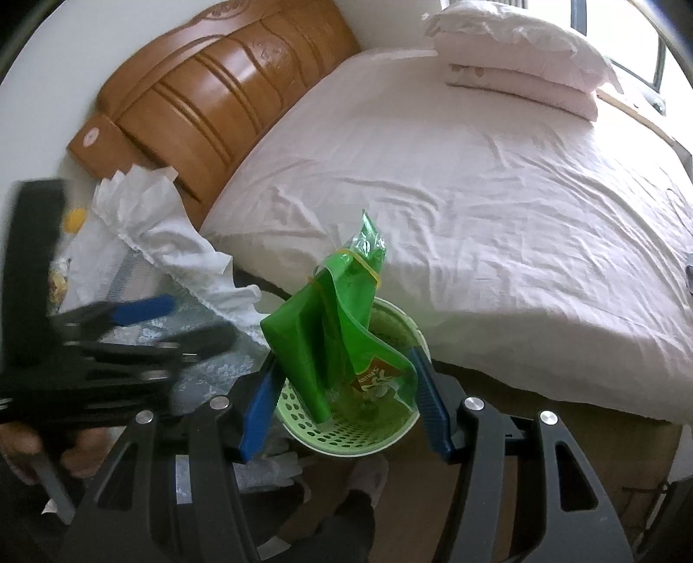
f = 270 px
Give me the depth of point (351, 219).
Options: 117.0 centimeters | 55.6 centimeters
55.6 centimeters

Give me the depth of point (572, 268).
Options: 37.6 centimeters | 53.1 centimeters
37.6 centimeters

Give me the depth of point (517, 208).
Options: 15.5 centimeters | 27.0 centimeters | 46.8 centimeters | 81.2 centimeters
46.8 centimeters

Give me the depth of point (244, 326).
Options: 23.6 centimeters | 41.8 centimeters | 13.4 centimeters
41.8 centimeters

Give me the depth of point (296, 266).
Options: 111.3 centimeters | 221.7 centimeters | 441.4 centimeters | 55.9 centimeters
55.9 centimeters

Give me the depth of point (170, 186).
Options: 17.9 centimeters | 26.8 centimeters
26.8 centimeters

